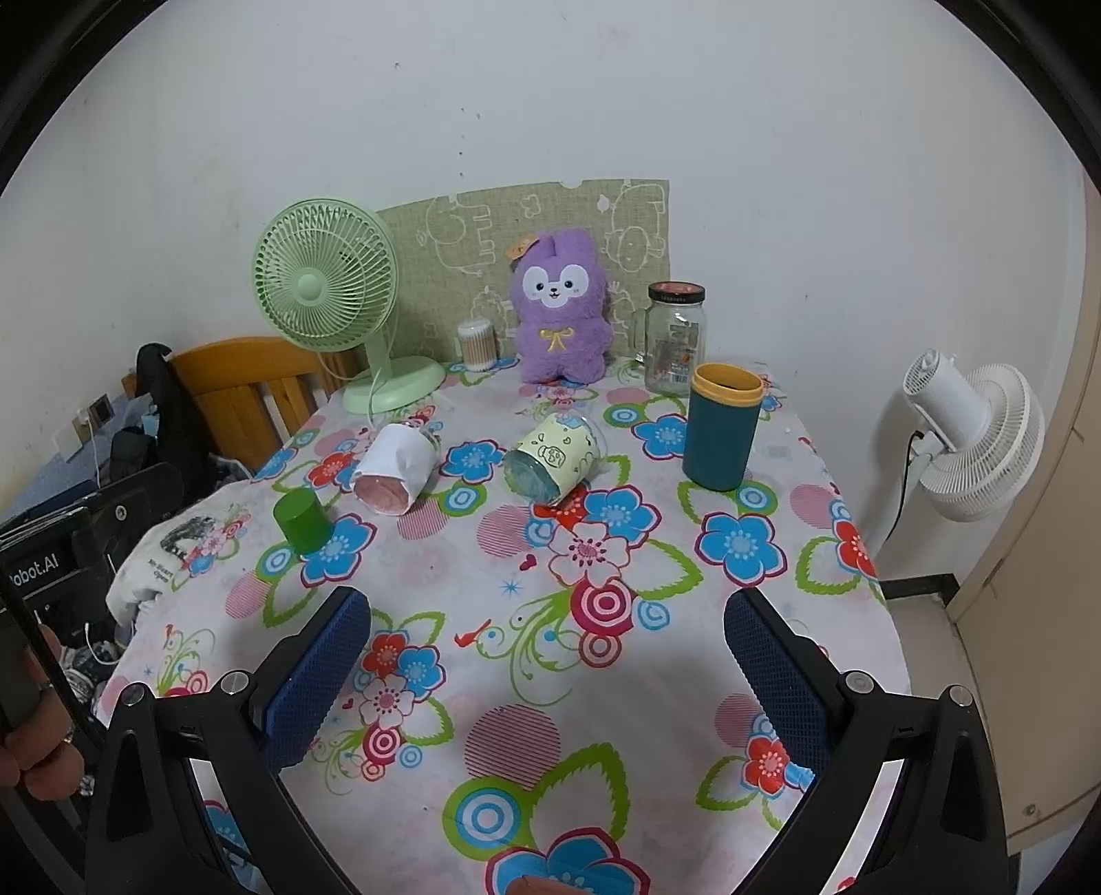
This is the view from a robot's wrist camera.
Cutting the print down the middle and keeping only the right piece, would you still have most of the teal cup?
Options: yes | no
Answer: yes
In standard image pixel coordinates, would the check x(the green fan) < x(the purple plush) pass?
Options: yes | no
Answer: yes
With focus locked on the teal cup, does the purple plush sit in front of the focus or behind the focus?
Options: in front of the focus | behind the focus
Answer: behind the focus
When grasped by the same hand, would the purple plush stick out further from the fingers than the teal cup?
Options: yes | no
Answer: yes
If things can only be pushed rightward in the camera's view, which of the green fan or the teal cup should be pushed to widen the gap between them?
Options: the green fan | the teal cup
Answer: the teal cup
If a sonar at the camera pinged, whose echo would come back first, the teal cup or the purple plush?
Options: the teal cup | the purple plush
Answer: the teal cup
